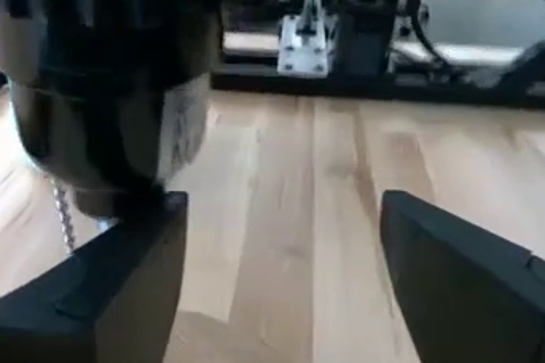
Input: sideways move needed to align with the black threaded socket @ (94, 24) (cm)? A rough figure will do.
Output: 3 centimetres to the left
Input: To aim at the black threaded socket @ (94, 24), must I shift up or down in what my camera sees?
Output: up
